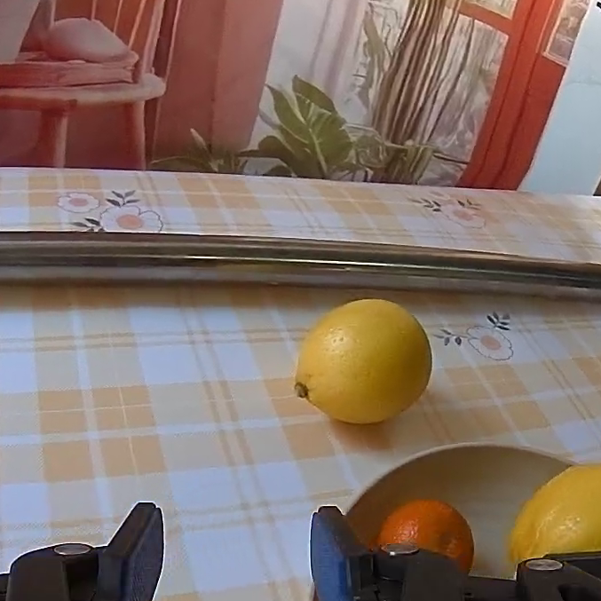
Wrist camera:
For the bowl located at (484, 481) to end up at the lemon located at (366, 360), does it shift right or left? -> left
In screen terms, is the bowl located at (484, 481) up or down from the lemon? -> down
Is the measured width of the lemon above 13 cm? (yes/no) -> no
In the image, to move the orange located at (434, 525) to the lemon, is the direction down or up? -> up
